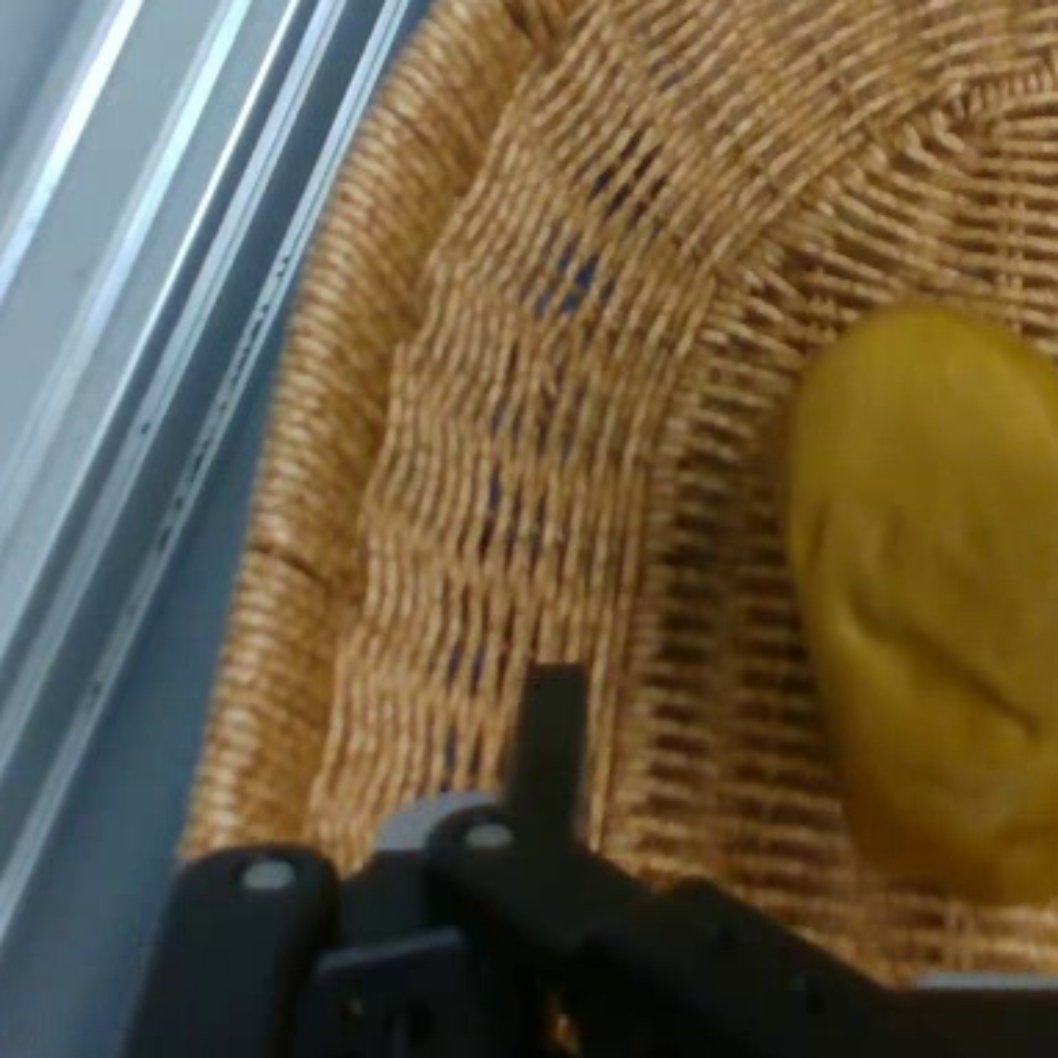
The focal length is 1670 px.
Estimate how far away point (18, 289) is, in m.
0.411
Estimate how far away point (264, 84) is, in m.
0.427
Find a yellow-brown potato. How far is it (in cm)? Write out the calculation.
Location: (965, 596)
Edge pixels: (899, 309), (1037, 902)
Size in pixels = sqrt((1037 - 899)^2 + (902 - 309)^2) = 609 px
True size: about 8.8 cm
Depth = focal length * true size / size in pixels = 1670 * 8.8 / 609 = 24.1 cm
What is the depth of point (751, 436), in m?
0.304
